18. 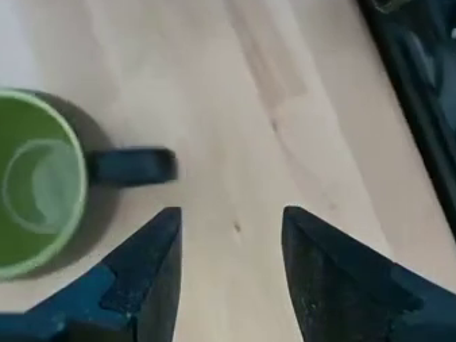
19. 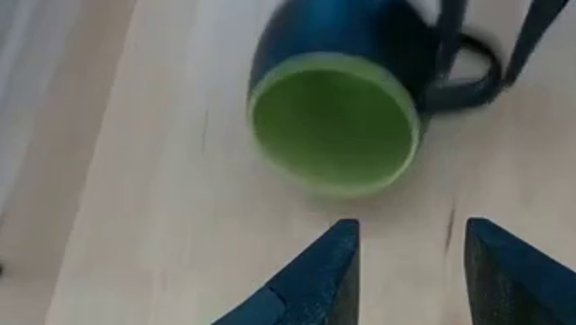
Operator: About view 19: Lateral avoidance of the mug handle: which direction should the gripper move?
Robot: left
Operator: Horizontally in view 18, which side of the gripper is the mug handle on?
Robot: left
